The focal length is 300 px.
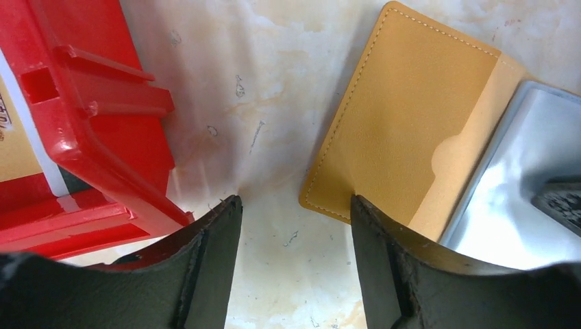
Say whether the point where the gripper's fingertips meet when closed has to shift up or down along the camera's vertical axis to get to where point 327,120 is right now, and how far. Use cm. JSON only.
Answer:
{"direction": "up", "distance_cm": 4.1}

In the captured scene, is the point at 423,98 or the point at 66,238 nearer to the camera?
the point at 66,238

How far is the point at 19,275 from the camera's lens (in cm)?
3.4

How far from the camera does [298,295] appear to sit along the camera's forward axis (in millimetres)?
162

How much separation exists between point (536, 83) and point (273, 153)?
0.135 meters

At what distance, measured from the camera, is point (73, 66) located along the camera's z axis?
7.5cm

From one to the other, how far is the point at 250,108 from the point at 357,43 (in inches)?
2.41

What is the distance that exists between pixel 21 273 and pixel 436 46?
0.526ft

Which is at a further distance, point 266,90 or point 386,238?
point 266,90

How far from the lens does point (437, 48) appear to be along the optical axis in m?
0.140

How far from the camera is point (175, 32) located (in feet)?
0.461

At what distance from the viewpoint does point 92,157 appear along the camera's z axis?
7.5 centimetres

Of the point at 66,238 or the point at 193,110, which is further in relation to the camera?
the point at 193,110

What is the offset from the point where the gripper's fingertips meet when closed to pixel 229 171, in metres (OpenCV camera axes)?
(-0.033, -0.016, 0.002)

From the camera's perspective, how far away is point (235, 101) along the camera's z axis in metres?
0.146

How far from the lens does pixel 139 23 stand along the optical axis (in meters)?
0.140

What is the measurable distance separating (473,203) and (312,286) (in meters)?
0.095

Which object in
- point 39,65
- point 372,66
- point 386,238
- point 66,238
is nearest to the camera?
point 39,65

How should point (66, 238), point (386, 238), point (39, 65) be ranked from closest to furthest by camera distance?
point (39, 65) → point (386, 238) → point (66, 238)

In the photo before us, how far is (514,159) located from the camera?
0.478 feet

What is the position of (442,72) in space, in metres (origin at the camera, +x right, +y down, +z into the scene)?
(0.071, -0.044, 0.141)

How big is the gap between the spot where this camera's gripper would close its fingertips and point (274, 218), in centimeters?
1.5

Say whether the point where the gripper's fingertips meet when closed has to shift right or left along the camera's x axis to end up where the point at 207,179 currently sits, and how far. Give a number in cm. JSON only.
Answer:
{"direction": "left", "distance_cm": 4.5}

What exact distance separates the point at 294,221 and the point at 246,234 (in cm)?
2.6

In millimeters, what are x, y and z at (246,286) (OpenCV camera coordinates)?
(-27, 66, 160)

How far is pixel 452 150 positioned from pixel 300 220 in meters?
0.085

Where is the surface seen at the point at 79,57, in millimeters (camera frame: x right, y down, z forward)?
(-55, -27, 74)
